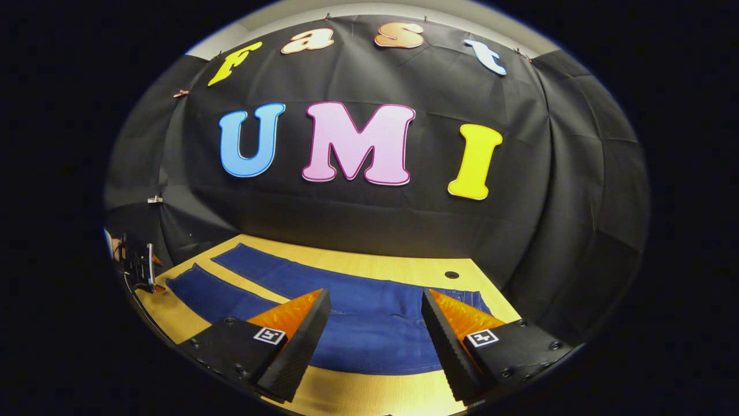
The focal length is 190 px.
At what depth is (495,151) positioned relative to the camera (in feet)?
1.728

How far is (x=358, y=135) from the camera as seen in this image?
537mm

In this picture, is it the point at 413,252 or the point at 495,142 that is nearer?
the point at 495,142

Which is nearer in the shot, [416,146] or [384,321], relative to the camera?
[384,321]

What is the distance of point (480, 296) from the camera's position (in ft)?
1.492

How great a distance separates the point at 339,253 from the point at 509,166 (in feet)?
2.553

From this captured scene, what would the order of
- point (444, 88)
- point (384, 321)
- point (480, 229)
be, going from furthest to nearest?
point (480, 229)
point (444, 88)
point (384, 321)

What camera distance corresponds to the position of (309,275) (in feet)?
1.742

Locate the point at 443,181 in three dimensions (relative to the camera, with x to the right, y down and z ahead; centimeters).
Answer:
(25.0, -12.2, 59.1)

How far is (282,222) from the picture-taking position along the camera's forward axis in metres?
0.678

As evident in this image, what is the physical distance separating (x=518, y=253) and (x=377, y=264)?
1.995 feet

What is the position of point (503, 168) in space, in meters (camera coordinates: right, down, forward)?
(0.500, -0.188, 0.546)

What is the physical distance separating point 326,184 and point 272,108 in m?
0.393

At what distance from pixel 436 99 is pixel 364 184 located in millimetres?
427

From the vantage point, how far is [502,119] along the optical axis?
0.474 metres

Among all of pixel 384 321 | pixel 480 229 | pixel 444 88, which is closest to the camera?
pixel 384 321

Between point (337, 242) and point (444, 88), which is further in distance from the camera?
point (337, 242)

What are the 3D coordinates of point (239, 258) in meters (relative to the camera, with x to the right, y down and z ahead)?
(-0.499, 0.198, 0.554)

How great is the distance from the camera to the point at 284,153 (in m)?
0.562

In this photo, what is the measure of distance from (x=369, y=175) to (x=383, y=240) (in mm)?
279

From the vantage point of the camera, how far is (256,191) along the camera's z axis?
2.044 ft

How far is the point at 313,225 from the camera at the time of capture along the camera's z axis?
67.4 cm

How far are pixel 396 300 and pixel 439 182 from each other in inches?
17.57
